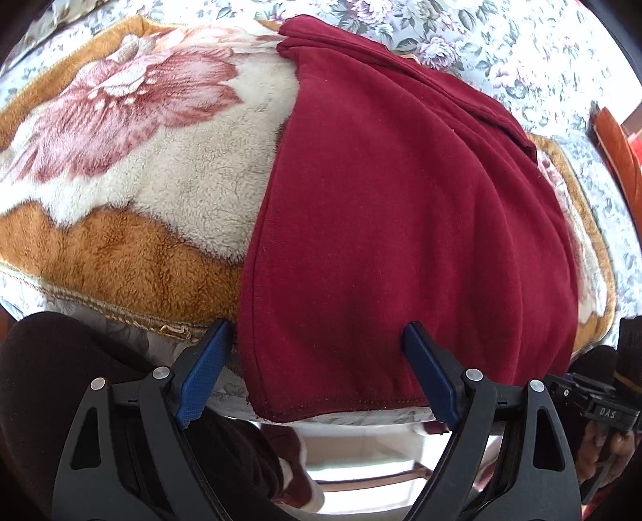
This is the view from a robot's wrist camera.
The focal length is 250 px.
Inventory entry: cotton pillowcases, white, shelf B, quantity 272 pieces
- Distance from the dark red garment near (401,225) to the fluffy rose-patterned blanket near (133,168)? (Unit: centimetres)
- approximately 16.2 cm
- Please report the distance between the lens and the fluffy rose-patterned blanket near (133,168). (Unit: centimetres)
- approximately 11.1 cm
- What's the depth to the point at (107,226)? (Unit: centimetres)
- approximately 9.9 cm
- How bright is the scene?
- Well lit, bright at the edges
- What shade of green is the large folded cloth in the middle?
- Maroon
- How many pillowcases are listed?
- 272 pieces
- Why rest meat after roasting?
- Resting lets the juices settle so the meat stays moist when cut.
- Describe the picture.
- A dark red piece of fabric lies on a fluffy floral blanket over a flower-print sheet, with black and blue gripper jaws in the foreground.
